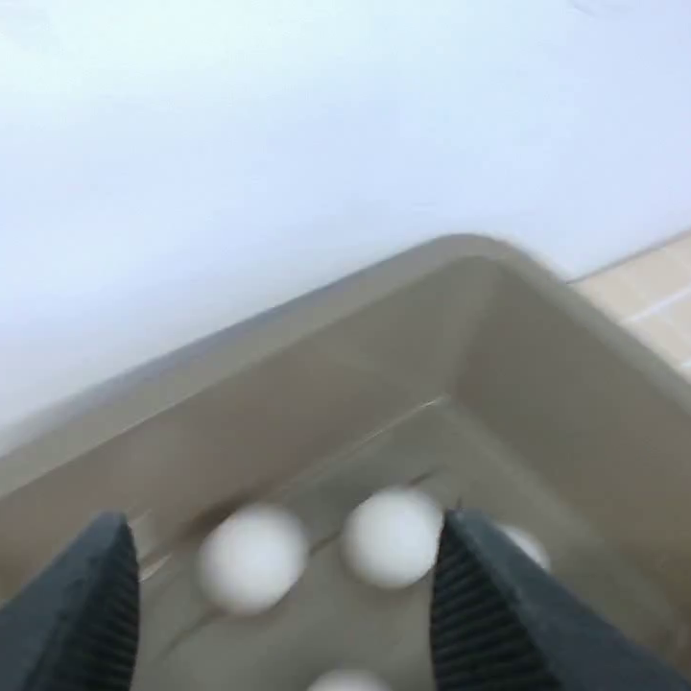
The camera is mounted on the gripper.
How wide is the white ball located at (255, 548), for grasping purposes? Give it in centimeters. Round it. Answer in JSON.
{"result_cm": 5}
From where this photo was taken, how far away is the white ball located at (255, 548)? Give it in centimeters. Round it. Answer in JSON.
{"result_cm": 35}
